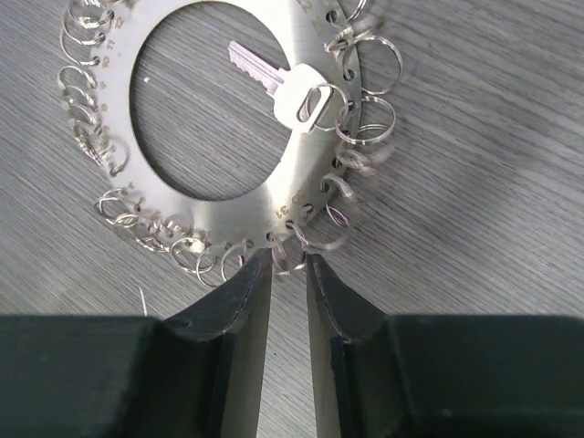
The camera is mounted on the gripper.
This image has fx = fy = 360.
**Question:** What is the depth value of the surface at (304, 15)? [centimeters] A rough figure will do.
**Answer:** Roughly 14cm.

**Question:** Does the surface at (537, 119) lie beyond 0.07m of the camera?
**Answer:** Yes.

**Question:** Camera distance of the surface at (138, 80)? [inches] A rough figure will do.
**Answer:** The camera is 7in from the surface at (138, 80).

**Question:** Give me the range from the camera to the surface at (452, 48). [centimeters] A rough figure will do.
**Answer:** Somewhere near 12cm.

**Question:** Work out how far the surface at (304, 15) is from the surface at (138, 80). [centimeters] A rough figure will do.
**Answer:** Close to 9cm.

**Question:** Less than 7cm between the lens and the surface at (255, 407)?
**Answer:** No.

